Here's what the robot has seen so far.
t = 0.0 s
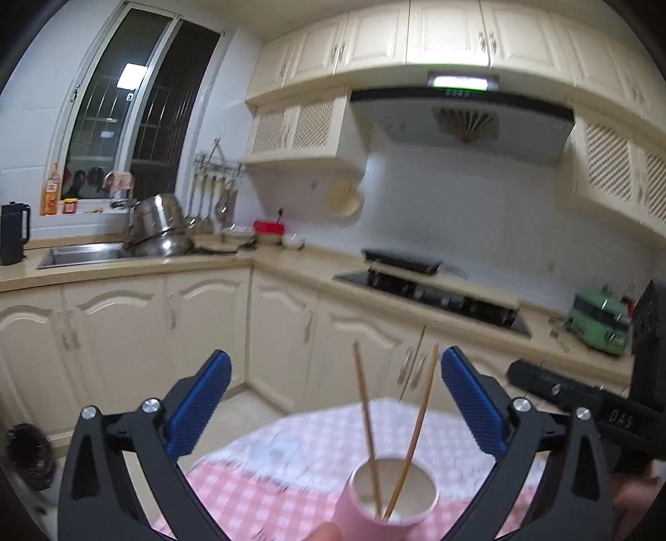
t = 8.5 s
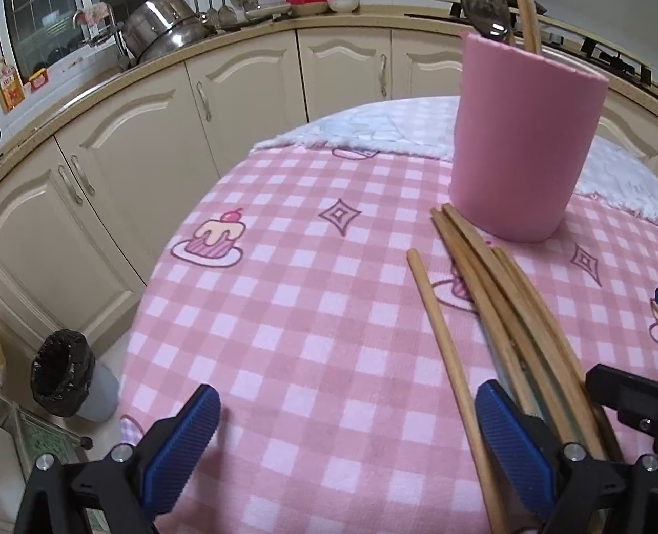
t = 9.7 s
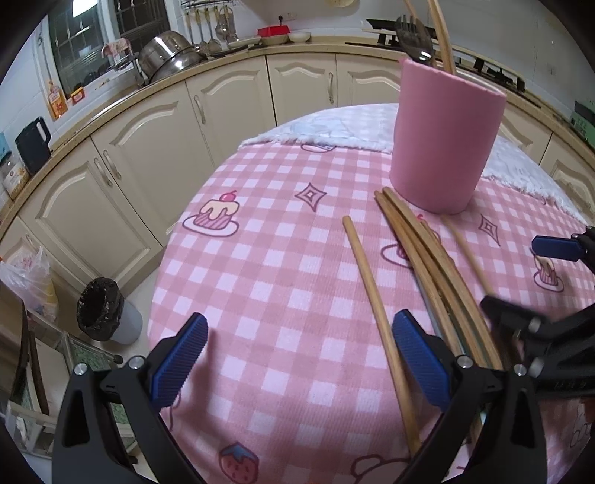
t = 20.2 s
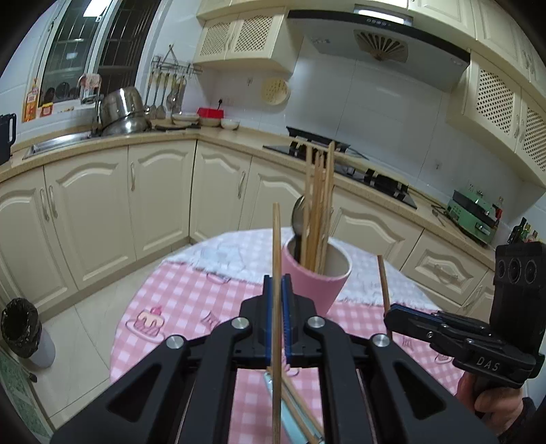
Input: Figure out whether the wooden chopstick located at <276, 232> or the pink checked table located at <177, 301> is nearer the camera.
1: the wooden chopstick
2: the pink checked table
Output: 1
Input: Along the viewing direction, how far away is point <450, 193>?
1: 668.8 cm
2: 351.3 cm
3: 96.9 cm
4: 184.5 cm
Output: 3
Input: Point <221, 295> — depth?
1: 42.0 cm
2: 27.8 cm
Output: 2
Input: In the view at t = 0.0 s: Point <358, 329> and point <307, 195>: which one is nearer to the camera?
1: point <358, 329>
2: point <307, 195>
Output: 1
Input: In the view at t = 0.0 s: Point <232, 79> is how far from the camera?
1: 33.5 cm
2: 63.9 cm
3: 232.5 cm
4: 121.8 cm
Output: 4
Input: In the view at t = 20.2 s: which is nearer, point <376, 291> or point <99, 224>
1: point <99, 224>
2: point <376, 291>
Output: 2
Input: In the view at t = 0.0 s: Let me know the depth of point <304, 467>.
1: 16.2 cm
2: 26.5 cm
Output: 2
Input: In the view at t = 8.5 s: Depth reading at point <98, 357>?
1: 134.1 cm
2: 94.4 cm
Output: 2
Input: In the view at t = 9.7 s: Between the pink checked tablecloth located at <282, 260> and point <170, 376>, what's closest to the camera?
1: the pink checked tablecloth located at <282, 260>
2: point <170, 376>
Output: 2
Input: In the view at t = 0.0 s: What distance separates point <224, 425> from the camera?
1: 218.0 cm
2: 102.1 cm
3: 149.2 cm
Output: 2
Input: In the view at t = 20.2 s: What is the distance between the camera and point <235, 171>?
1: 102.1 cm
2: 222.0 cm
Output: 1
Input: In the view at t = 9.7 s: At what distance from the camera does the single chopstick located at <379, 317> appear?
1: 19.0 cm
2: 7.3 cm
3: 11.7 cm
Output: 3
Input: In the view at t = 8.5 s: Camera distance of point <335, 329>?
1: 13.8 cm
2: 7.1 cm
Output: 1
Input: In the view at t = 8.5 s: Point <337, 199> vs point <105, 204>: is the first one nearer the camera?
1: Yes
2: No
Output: 1
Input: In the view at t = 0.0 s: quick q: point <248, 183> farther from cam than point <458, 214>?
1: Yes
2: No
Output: 1
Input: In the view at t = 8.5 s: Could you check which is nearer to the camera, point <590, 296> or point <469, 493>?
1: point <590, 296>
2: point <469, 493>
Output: 2
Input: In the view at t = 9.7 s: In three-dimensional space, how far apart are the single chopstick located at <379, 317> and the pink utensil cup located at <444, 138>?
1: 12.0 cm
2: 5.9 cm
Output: 1
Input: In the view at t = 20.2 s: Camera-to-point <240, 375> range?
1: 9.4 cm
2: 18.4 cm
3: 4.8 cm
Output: 2
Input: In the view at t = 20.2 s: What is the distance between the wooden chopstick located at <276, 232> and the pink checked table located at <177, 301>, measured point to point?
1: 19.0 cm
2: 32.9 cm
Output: 1
